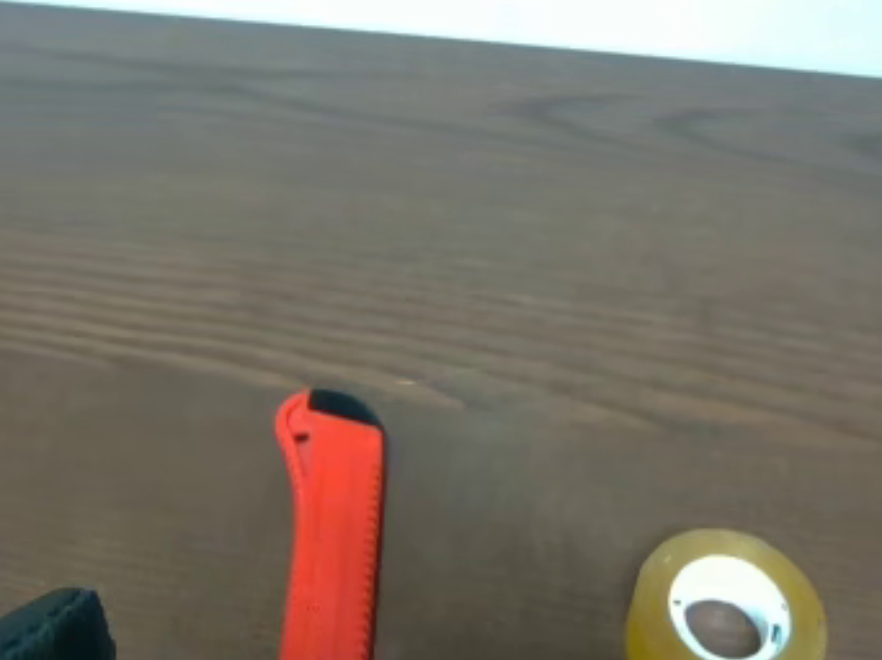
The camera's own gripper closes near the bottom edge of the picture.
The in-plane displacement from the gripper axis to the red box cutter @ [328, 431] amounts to 5.5 centimetres to the left and 7.9 centimetres down.
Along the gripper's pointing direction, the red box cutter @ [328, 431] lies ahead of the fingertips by 17.0 centimetres.
